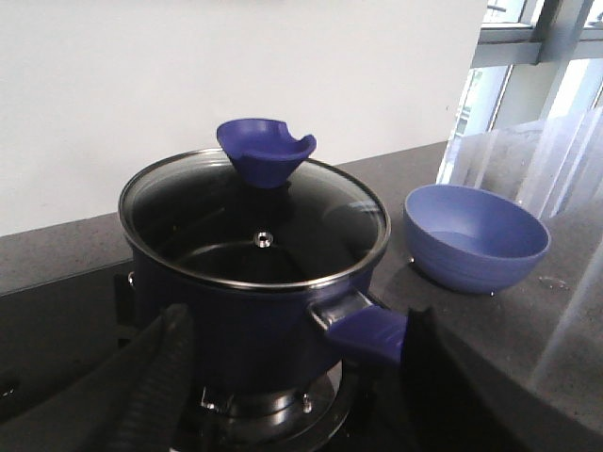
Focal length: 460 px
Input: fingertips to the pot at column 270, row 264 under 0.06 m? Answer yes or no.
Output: No
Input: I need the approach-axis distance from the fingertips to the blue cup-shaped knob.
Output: Around 0.189 m to go.
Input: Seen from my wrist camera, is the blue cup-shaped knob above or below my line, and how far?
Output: It's 0.009 m up.
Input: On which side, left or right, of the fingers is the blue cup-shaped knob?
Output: For the blue cup-shaped knob, it's left.
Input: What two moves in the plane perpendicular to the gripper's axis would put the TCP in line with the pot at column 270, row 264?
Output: It's 0.014 m left and 0.042 m down.
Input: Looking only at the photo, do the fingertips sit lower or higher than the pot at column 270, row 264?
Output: The fingertips are lower in the photo.
